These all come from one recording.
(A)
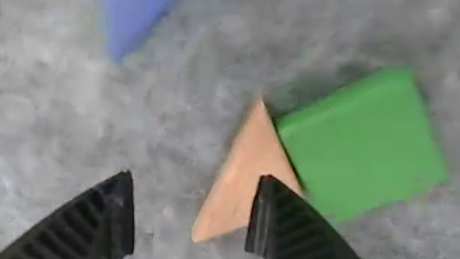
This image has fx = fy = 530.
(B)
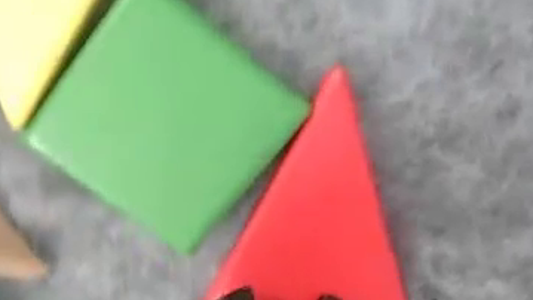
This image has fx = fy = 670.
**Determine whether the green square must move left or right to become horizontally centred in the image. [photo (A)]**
left

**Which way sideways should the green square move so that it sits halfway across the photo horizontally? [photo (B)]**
right

